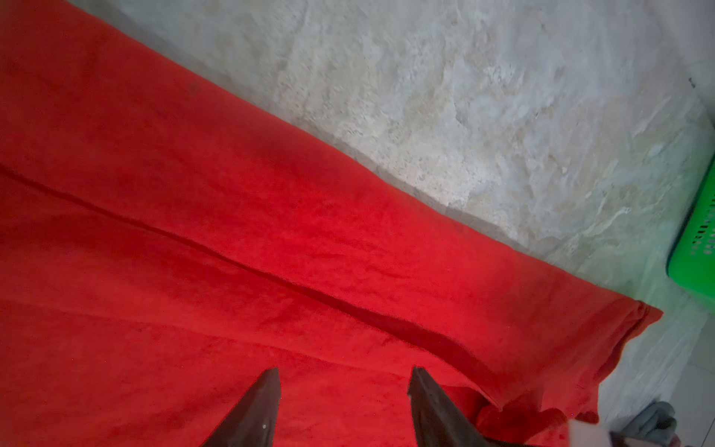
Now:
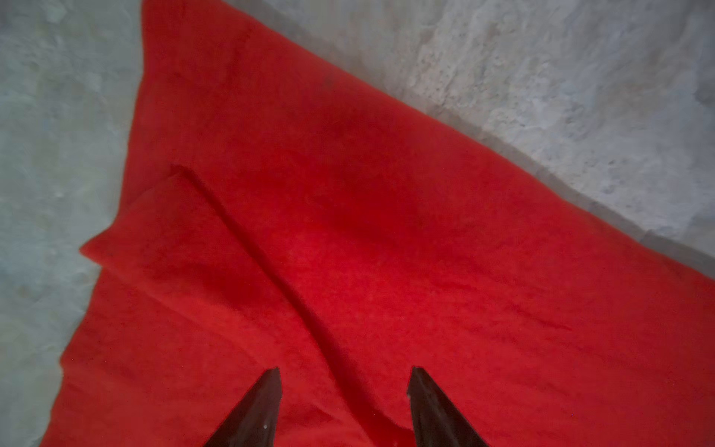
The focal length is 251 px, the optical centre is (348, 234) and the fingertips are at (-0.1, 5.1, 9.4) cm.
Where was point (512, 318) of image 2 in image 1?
[372, 276]
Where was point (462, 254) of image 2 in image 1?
[327, 229]
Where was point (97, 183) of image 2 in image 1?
out of view
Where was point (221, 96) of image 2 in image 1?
[77, 91]
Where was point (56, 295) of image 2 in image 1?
out of view
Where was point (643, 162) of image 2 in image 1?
[437, 159]
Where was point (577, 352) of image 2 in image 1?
[417, 293]
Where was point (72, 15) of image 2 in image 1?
out of view
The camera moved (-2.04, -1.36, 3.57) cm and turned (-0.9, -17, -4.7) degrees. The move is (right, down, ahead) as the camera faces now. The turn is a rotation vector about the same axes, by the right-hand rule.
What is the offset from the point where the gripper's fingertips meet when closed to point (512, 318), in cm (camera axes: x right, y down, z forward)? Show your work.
Same point in image 1: (372, 276)
Lens distortion: small
Corrected for the turn = (372, 276) rotated by (0.9, 17, 4.7) degrees = (448, 280)
Parallax in x = 448 - 512 = -64 px
Pixels from centre = 448 - 348 = 100 px
Depth = (focal length * move right - pixels from centre * move ahead) / parallax = (251 * (-2.04) - 100 * 3.57) / (-64) = (-512.04 - 357) / (-64) = -869.04 / (-64) = 13.6 cm
Right of the camera ~ 8.9 cm
Down from the camera ~ 4.3 cm
Offset = (right, down, depth) - fingertips = (8.9, 4.3, 13.6) - (-0.1, 5.1, 9.4) = (9.0, -0.8, 4.2) cm
Between the fingers? no
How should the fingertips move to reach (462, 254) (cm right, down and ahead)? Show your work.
Same point in image 1: (327, 229)
Lens distortion: small
Corrected for the turn = (327, 229) rotated by (0.9, 17, 4.7) degrees = (403, 226)
Parallax in x = 403 - 462 = -59 px
Pixels from centre = 403 - 348 = 55 px
Depth = (focal length * move right - pixels from centre * move ahead) / parallax = (251 * (-2.04) - 55 * 3.57) / (-59) = (-512.04 - 196.35) / (-59) = -708.39 / (-59) = 12.0 cm
Right of the camera = (x - centre x) * depth / focal length = (462 - 348) * 12.0 / 251 = 5.5 cm
Down from the camera = (y - centre y) * depth / focal length = (254 - 234) * 12.0 / 251 = 1.0 cm
Offset = (right, down, depth) - fingertips = (5.5, 1.0, 12.0) - (-0.1, 5.1, 9.4) = (5.6, -4.1, 2.6) cm
Between the fingers? no
